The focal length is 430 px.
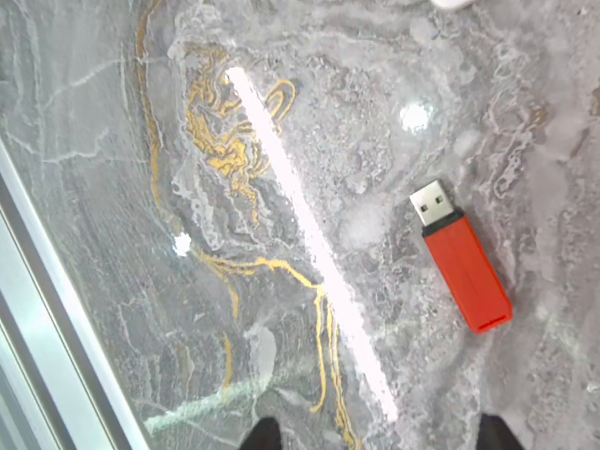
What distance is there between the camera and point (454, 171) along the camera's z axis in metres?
0.149

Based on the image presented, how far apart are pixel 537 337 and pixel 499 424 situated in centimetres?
7.8

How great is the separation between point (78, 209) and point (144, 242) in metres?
0.035

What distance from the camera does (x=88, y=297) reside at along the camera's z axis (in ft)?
0.720

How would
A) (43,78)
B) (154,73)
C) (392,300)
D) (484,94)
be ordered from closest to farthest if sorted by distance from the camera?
(484,94) → (392,300) → (154,73) → (43,78)

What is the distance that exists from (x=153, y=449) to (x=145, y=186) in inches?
4.49

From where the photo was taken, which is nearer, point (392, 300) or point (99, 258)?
point (392, 300)

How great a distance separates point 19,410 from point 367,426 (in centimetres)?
17.6

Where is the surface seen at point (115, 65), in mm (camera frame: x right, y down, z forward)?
(-74, -63, 193)

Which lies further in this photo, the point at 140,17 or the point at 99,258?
the point at 99,258

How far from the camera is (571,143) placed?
0.133 meters

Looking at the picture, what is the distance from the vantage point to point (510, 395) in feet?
0.511

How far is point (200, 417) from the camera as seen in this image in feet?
0.684

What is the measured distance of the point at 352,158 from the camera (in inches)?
6.40

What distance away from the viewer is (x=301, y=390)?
0.615 feet

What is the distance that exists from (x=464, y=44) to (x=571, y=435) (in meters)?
0.139

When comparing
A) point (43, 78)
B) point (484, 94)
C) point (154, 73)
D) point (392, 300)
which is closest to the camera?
point (484, 94)

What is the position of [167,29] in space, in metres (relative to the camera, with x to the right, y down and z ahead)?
(-0.051, -0.074, 0.181)

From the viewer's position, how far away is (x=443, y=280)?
0.158 meters

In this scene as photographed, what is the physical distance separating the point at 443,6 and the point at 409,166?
5.2 cm

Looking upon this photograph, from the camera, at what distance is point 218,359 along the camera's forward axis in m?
0.200

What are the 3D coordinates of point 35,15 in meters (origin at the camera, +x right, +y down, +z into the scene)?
(-0.110, -0.085, 0.203)
